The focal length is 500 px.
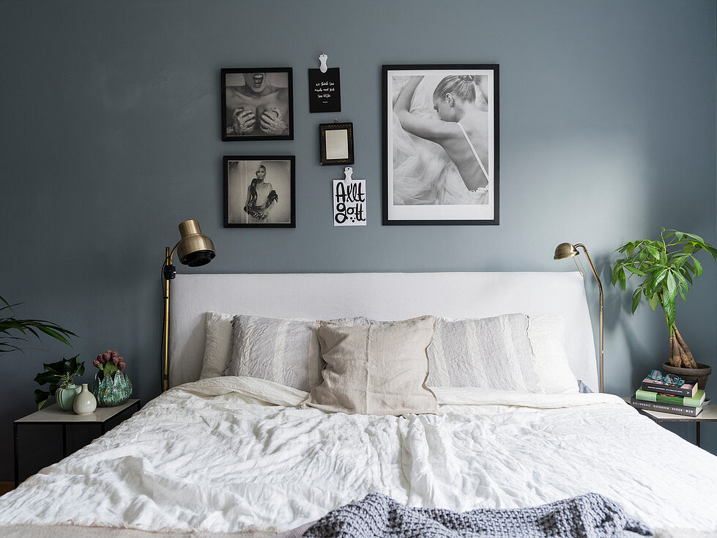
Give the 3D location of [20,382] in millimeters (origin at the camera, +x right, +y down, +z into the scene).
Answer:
(-1865, 625, 2744)

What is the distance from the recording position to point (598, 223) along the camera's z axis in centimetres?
274

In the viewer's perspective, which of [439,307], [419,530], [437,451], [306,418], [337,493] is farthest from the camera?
[439,307]

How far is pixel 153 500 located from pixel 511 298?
1960mm

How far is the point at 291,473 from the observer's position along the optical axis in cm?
144

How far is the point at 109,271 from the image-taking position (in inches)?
108

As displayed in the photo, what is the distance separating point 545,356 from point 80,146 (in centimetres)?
267

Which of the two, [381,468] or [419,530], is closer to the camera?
[419,530]

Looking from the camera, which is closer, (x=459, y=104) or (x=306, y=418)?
(x=306, y=418)

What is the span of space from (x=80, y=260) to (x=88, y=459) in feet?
5.19

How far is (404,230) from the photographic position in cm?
274

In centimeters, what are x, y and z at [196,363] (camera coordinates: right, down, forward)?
(-86, 50, 263)

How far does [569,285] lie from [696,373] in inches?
28.1

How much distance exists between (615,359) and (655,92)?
1.47 m

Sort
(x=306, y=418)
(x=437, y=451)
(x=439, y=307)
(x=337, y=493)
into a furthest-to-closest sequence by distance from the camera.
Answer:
(x=439, y=307) → (x=306, y=418) → (x=437, y=451) → (x=337, y=493)

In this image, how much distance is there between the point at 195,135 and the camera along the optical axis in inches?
108

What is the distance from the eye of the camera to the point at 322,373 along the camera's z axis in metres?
2.19

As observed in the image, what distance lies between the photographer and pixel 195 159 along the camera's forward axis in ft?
9.00

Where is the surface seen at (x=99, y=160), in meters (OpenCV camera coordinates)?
(-1.43, -0.60, 2.75)

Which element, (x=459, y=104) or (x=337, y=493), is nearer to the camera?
(x=337, y=493)

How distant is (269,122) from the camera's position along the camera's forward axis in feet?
8.98

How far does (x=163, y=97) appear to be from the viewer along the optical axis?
274cm

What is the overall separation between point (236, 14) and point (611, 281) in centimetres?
252
